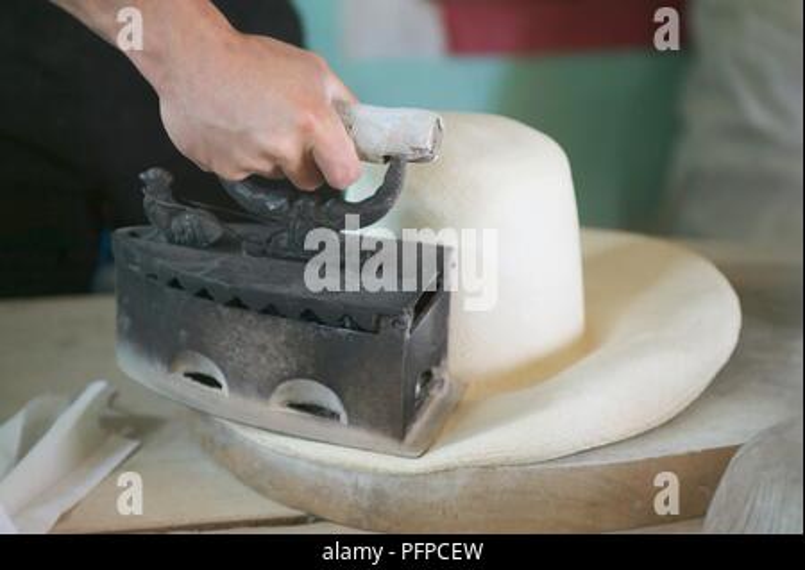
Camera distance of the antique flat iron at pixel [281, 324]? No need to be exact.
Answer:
It's 93 centimeters away.
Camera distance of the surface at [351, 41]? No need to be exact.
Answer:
It's 115 centimeters away.
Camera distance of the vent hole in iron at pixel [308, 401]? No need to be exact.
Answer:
It's 94 centimeters away.
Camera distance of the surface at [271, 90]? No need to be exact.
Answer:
It's 90 centimeters away.
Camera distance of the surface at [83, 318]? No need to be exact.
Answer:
It's 124 centimeters away.
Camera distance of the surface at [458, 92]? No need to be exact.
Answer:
It's 115 centimeters away.
